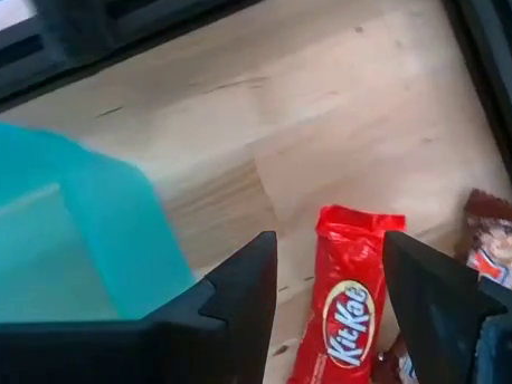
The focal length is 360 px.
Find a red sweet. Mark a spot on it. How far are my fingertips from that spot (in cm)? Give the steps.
Where the fingertips would meet: pixel (338, 245), depth ~ 10.9 cm
Red sweet: pixel (334, 356), depth ~ 15.3 cm
Forward = object depth - fingertip depth = 15.3 - 10.9 = 4.4 cm
Right of the fingertips ~ 0.3 cm
Down from the fingertips ~ 5.4 cm
Distance = sqrt(forward**2 + right**2 + down**2) = sqrt(4.4**2 + 0.3**2 + 5.4**2) = 7.0 cm
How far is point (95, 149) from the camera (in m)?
0.158
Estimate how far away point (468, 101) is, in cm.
15.7
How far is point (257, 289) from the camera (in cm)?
7.5
